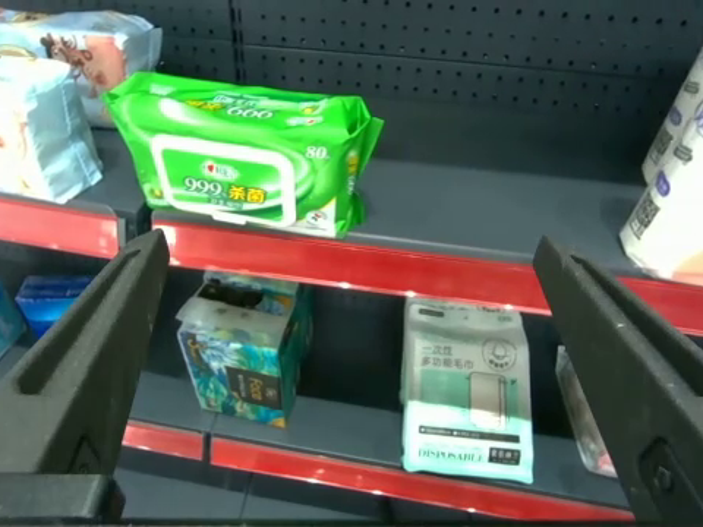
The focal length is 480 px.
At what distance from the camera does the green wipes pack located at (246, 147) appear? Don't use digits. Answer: thirty-five centimetres
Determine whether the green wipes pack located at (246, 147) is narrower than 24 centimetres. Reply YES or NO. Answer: YES
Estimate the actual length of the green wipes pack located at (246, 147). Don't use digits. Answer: nineteen centimetres
